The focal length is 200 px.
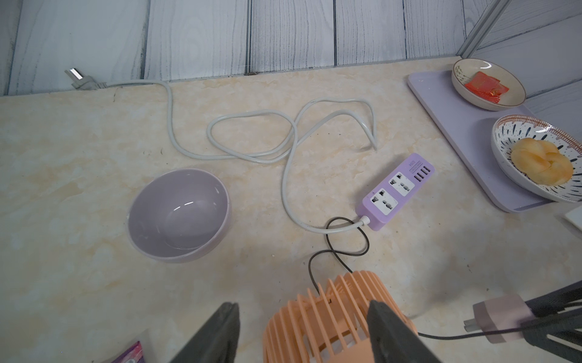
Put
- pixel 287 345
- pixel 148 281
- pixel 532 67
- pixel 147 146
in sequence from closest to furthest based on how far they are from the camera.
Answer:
pixel 287 345 → pixel 148 281 → pixel 147 146 → pixel 532 67

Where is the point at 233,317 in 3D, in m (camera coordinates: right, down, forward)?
(-0.027, 0.055, 0.090)

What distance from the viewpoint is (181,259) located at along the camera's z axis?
0.22 meters

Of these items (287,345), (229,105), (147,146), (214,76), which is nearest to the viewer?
(287,345)

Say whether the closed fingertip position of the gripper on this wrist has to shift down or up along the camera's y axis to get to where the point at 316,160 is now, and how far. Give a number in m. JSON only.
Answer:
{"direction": "up", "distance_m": 0.093}

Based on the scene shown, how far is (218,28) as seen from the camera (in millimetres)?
412

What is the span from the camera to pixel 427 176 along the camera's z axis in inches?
13.12

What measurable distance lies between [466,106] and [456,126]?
87 millimetres

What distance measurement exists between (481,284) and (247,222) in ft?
1.16

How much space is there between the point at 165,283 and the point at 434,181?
0.45 meters

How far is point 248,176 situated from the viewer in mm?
338

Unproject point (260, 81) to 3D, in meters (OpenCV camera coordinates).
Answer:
(-0.077, -0.221, 0.459)

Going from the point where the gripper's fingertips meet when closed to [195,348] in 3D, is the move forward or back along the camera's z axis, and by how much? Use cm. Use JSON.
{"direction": "back", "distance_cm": 2.6}

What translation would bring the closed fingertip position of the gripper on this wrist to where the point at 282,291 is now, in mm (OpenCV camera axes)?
(-15, 78, 167)

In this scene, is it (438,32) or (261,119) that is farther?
(438,32)

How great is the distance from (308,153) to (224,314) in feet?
1.03

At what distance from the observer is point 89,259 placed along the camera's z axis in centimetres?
25.5

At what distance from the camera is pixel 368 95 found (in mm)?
482

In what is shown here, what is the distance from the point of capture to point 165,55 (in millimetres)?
409

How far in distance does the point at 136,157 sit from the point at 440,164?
0.55 metres

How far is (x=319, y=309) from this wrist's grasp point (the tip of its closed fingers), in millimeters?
72

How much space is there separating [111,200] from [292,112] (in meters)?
0.33

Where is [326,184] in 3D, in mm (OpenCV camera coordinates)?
(56, -2, 348)

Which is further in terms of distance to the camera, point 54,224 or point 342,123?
point 342,123

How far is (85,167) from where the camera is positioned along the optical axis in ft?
1.03

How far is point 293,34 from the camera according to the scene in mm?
463

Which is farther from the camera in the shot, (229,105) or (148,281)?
(229,105)
